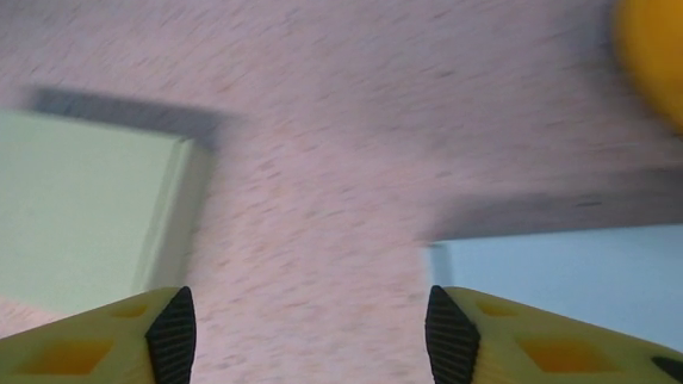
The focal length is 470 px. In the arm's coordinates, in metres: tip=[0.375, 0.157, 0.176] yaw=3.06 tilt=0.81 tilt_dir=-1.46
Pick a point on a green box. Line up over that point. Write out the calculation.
Green box: pixel (61, 215)
Going straight down, the gripper lands at: (370, 303)
Gap right in the picture: about -0.164 m
Gap up in the picture: about 0.047 m
Picture right, in the arm's axes = (cos(yaw), sin(yaw)) = (cos(3.06), sin(3.06)) = (-0.997, 0.082)
Picture up, in the arm's axes = (-sin(yaw), cos(yaw)) = (-0.082, -0.997)
Move = gap right * picture right + gap up * picture up = -0.164 * (-0.997, 0.082) + 0.047 * (-0.082, -0.997) = (0.160, -0.060) m
New position = tip + move = (0.375, 0.157) + (0.160, -0.060) = (0.535, 0.097) m
Length of the move = sqrt(0.160^2 + (-0.060)^2) = 0.171 m
Lined up already (within 0.02 m)? 0.171 >= 0.02, so no
